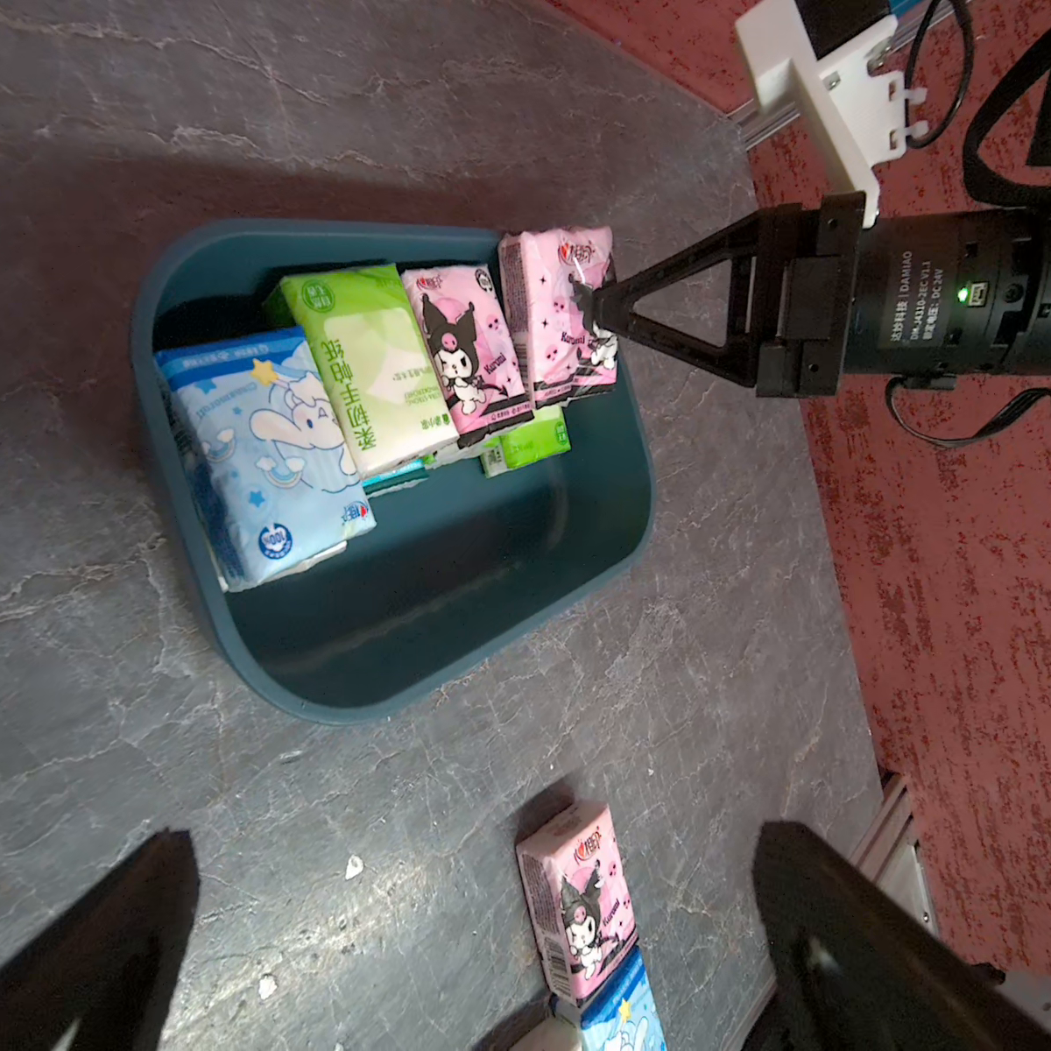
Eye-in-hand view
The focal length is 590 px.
> The blue pack seen at (259, 435) would end up on which side, right or left, if the picture were turned through 180°?
Right.
> Two claims: the pink pack seen at (568, 856) is to the left of the light green pack seen at (353, 312), or the pink pack seen at (568, 856) is to the right of the light green pack seen at (353, 312), from the camera's view. Which direction appears in the true claim: left or right?
Right.
> If someone viewed this photo upside down, would the blue pack seen at (259, 435) look higher than the pink pack seen at (568, 856) to them?
No.
> Tap the pink pack seen at (568, 856) on its side nearest the blue pack seen at (259, 435). Does it scoot left or right as the camera sees it?
Right.
> Would a stick that only spans the distance from the camera to the pink pack seen at (568, 856) be long enough to touch the blue pack seen at (259, 435) from the camera?
Yes.
> If the blue pack seen at (259, 435) and the pink pack seen at (568, 856) swapped places, would the blue pack seen at (259, 435) end up farther from the camera than it is now?
Yes.
